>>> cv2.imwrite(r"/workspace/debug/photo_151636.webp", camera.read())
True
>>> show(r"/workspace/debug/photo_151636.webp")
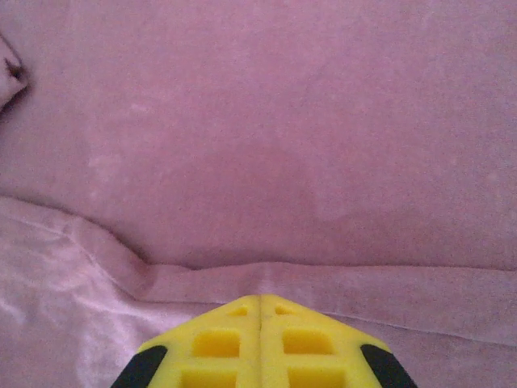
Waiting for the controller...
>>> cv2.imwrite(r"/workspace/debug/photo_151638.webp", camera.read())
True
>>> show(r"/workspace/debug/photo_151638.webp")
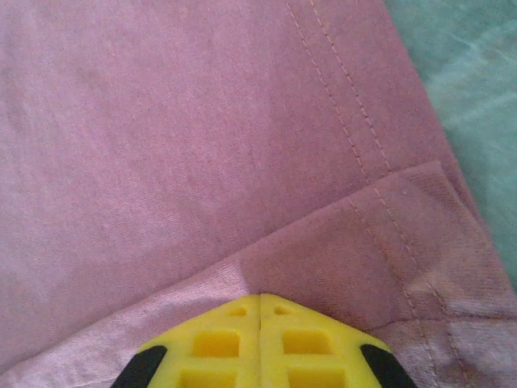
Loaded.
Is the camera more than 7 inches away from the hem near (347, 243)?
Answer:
No
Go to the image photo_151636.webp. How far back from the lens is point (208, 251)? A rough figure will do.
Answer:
5 inches
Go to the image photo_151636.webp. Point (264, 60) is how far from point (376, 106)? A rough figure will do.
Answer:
2 inches
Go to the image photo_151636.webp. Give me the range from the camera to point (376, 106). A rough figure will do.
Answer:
5 inches
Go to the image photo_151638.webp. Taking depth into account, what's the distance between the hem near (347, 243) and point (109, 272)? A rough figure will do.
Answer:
4 inches
